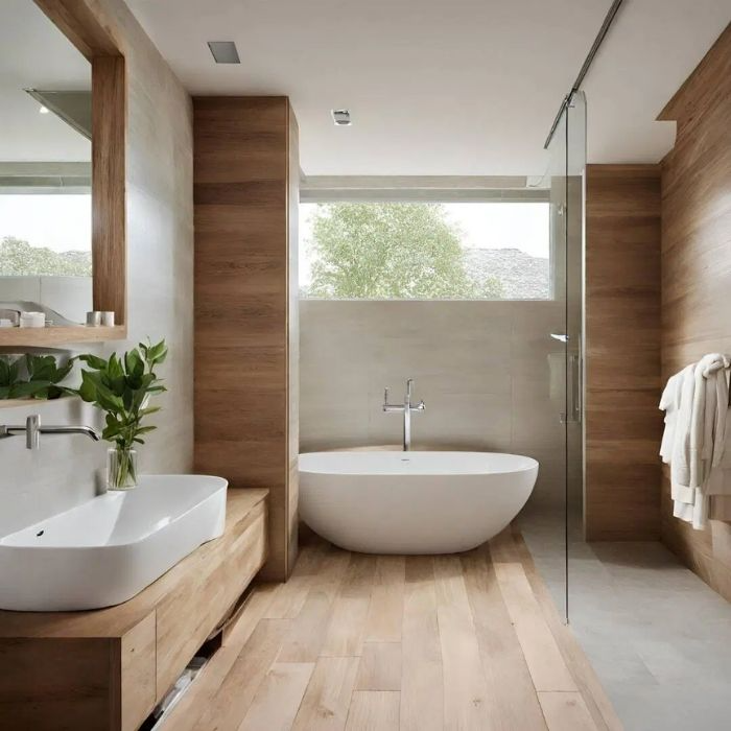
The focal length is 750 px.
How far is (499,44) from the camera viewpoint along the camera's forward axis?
3.22 meters

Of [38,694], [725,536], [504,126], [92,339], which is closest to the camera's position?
[38,694]

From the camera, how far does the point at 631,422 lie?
4.88m

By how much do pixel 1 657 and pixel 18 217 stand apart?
3.90ft

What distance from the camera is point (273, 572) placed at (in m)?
3.98

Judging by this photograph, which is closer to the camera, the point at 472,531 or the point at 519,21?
the point at 519,21

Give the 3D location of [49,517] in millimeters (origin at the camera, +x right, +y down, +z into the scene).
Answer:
(-1017, 489, 2410)

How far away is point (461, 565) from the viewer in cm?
429

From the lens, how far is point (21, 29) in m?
2.21

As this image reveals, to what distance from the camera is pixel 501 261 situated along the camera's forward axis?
5.66m

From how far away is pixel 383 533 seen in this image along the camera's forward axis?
436 cm

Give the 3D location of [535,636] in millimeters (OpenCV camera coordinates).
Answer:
(723, 1154, 3188)

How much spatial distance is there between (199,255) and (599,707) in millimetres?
2788

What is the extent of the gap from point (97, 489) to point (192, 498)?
35 centimetres

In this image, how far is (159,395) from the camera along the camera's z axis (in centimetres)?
335

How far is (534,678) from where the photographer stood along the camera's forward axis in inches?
108

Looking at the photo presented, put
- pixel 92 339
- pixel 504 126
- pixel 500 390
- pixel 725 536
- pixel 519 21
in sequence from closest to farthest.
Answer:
pixel 92 339 < pixel 519 21 < pixel 725 536 < pixel 504 126 < pixel 500 390

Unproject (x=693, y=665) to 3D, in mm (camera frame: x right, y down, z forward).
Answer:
(1282, 1172, 2922)

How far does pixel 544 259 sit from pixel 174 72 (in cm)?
281

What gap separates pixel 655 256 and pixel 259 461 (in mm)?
2758

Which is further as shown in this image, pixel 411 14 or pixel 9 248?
pixel 411 14

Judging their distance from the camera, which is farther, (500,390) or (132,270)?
(500,390)

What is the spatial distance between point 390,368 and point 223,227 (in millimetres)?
1982
